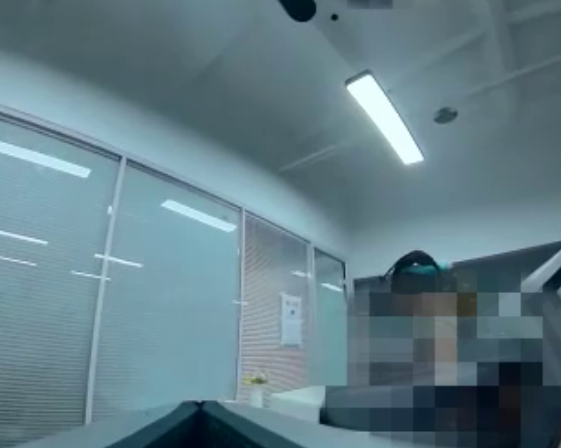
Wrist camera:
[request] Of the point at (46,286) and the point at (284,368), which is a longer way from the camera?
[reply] the point at (284,368)
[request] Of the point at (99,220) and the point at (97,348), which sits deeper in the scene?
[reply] the point at (99,220)
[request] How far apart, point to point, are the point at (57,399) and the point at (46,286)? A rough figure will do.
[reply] 2 feet
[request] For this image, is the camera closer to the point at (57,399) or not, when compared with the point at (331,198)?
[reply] yes
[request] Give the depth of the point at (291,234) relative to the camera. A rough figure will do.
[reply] 9 feet
